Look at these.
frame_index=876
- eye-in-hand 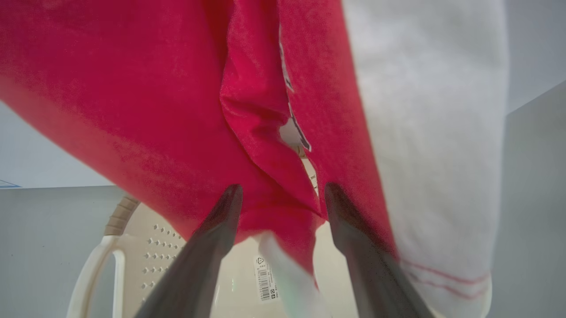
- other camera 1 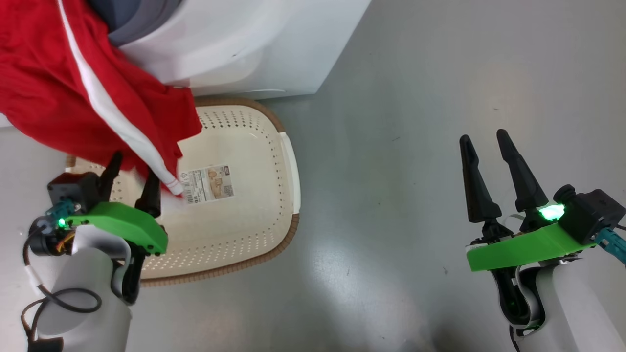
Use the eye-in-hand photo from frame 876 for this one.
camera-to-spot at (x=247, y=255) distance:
28 cm.
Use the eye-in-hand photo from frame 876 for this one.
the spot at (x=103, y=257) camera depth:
16 cm.
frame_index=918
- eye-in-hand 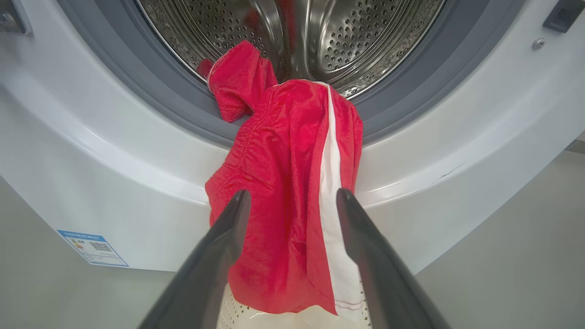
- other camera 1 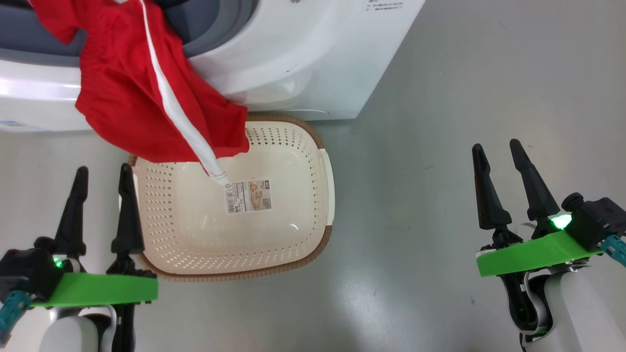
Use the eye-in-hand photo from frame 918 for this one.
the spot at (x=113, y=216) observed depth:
27 cm.
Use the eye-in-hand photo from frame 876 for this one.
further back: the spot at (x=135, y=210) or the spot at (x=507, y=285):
The spot at (x=507, y=285).
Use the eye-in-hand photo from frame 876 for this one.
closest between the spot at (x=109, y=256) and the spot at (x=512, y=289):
The spot at (x=109, y=256).
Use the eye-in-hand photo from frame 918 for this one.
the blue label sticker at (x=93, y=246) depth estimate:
33 cm.
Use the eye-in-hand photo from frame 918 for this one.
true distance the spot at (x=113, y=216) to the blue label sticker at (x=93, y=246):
12 cm.
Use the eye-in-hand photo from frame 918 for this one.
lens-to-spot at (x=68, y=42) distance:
16 cm.
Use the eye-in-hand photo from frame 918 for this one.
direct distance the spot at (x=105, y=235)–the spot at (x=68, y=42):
26 cm.
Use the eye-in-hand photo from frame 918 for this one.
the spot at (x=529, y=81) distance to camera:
17 cm.
